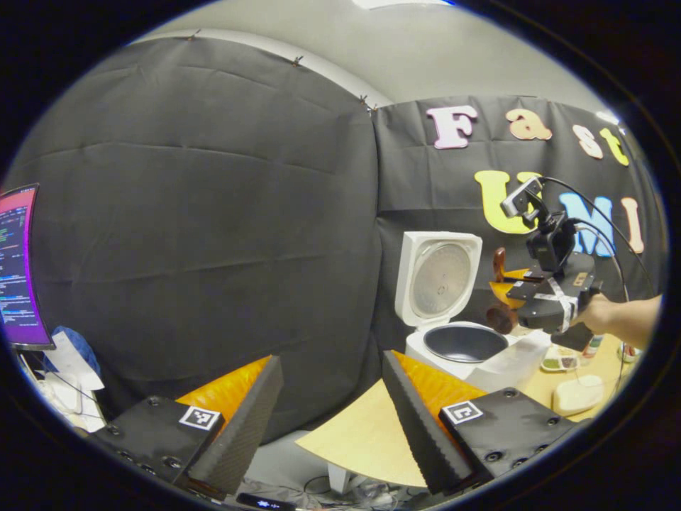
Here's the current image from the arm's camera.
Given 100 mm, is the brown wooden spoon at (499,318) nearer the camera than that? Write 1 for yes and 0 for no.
0
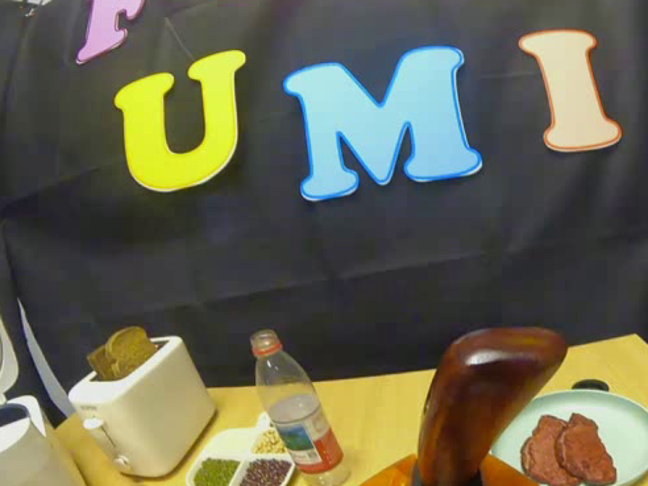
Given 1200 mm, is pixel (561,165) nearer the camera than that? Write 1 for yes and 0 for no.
1
